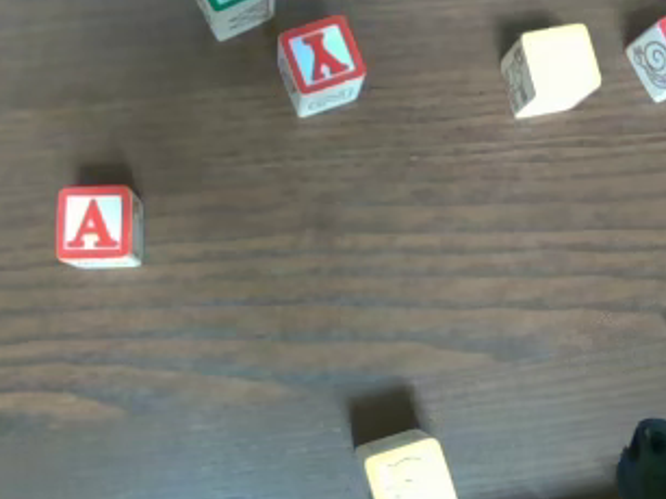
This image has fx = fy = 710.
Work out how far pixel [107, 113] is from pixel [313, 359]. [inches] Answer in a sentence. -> The estimated distance from pixel [313, 359] to pixel [107, 113] is 5.8 in.
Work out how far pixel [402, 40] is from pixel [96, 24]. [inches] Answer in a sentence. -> The estimated distance from pixel [96, 24] to pixel [402, 40] is 5.8 in.
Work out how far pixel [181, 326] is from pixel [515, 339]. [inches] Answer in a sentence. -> The estimated distance from pixel [515, 339] to pixel [181, 326] is 5.8 in.
